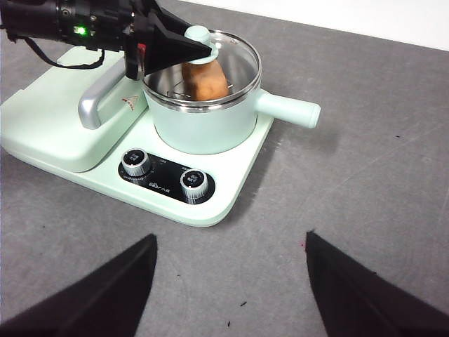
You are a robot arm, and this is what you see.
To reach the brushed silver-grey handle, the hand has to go left.
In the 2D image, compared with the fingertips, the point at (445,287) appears lower.
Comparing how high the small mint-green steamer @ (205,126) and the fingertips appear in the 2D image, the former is higher.
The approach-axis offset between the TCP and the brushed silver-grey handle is 29.3 centimetres.
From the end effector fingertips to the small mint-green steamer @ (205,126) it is 27.7 centimetres.
